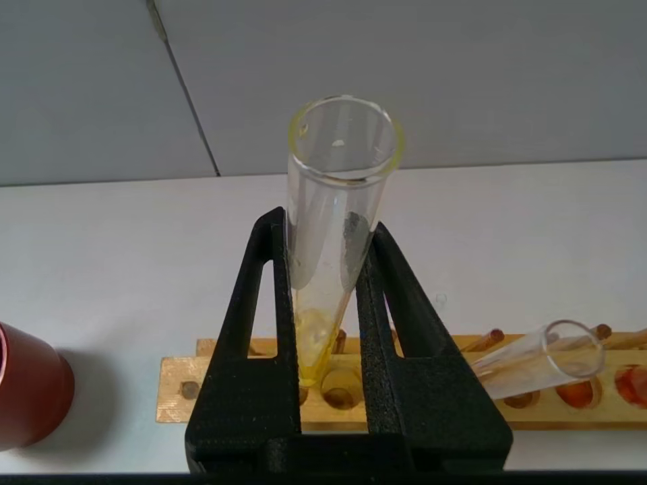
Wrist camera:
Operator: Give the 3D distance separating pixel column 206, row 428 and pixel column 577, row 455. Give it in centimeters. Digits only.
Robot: 31.7
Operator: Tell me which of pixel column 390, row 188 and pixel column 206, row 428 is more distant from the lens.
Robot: pixel column 390, row 188
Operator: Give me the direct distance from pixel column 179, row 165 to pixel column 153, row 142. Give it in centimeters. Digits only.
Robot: 3.5
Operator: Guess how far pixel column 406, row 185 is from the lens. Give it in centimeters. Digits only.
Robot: 40.1
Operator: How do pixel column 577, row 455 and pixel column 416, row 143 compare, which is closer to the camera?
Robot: pixel column 577, row 455
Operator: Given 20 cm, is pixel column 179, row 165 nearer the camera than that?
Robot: no
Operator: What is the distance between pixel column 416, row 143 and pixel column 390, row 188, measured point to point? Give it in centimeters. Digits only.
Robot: 4.5
